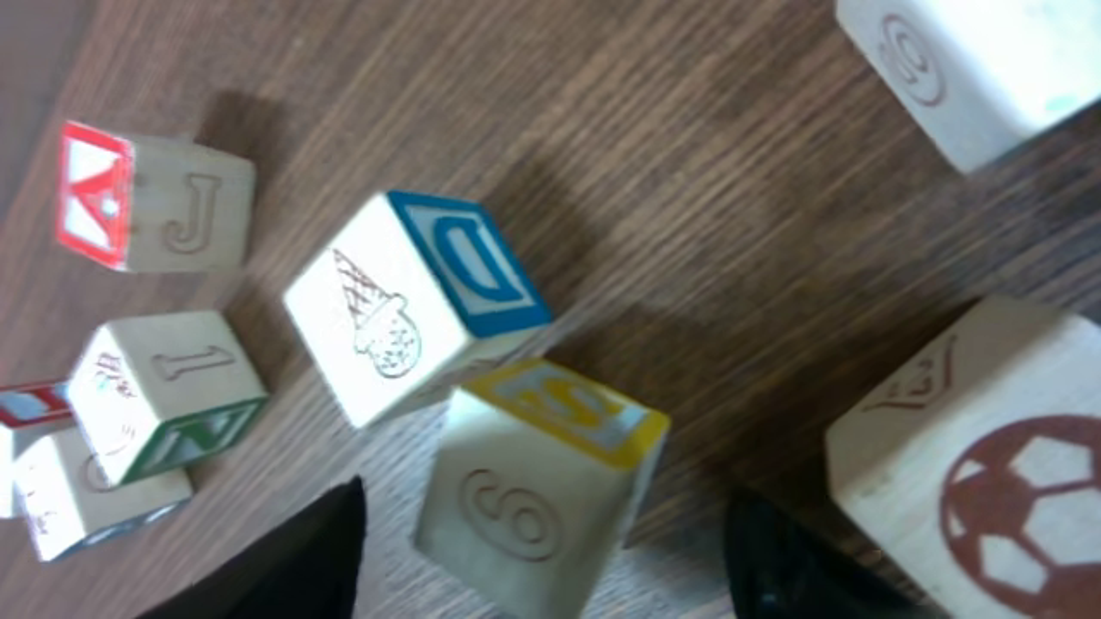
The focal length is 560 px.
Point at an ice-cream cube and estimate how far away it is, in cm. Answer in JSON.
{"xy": [413, 301], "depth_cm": 8.9}
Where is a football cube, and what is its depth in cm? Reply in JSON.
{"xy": [981, 465], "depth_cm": 5.7}
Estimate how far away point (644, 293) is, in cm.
10.3
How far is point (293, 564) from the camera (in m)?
0.068
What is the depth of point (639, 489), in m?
0.090
